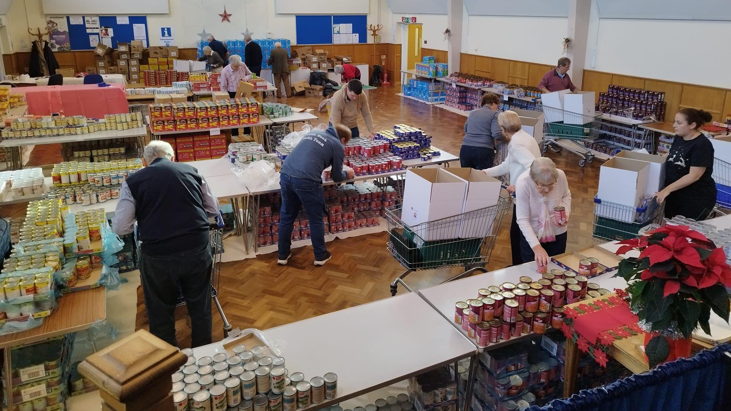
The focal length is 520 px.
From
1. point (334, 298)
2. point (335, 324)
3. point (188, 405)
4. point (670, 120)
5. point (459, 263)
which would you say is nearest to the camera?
point (188, 405)

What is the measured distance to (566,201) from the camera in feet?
12.9

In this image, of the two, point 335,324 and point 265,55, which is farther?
point 265,55

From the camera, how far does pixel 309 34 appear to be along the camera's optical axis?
57.8 feet

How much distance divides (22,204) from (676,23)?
10.4m

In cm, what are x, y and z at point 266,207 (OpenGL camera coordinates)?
(-113, -2, -600)

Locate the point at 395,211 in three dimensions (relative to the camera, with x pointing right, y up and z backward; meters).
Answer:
(0.25, -0.05, -4.43)

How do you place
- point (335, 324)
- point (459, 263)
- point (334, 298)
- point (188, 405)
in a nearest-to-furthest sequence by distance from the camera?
point (188, 405) < point (335, 324) < point (459, 263) < point (334, 298)

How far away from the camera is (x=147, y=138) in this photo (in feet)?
34.0

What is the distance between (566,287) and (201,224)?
2391mm

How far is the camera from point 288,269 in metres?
5.53

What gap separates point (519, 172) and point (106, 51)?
13.9m

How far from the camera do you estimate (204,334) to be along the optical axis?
12.8 feet

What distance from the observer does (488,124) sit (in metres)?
6.22

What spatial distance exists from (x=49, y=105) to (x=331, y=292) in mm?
6683

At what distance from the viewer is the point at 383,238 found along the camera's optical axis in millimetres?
6270

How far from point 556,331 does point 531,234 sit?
715 mm

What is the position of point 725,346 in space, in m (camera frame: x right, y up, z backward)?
(1.38, -0.54, -2.00)

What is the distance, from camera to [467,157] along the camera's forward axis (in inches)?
253

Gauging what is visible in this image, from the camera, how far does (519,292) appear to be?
2.91 meters

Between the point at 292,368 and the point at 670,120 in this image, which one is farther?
the point at 670,120

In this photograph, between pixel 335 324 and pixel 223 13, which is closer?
pixel 335 324

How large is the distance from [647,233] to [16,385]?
3645mm
